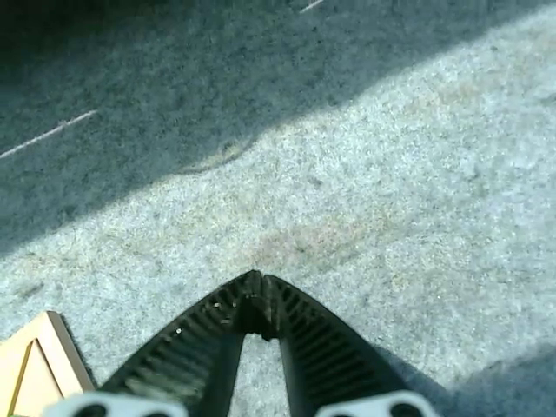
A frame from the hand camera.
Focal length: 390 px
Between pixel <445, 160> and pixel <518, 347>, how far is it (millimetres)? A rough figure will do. 86 millimetres
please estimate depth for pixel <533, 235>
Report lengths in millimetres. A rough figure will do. 169 millimetres
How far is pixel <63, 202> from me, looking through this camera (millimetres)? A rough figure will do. 226 millimetres
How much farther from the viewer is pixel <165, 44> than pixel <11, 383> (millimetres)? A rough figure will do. 60 millimetres
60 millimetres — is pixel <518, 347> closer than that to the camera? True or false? false
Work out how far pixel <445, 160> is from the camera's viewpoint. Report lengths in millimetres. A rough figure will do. 187 millimetres
